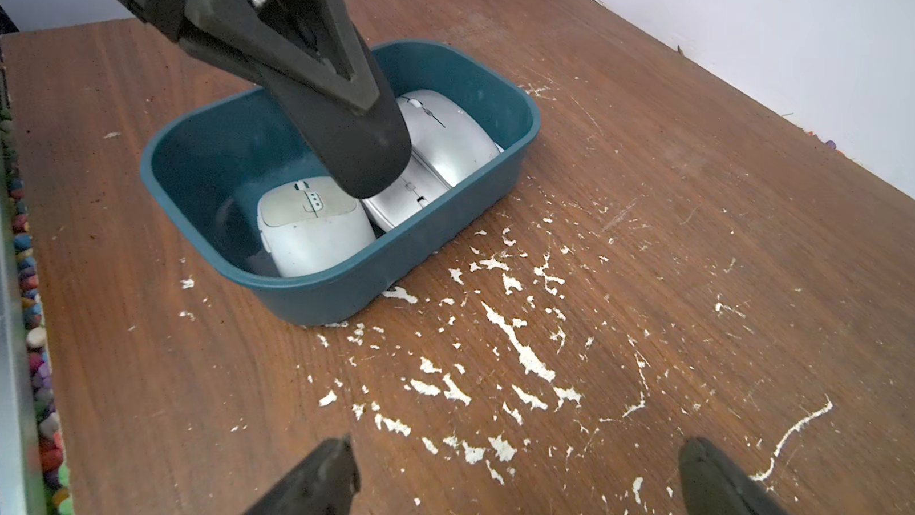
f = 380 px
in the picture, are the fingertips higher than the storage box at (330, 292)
no

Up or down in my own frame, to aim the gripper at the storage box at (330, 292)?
down

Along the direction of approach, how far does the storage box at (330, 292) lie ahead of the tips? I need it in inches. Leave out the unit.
4

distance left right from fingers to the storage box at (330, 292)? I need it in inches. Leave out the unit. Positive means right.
-4

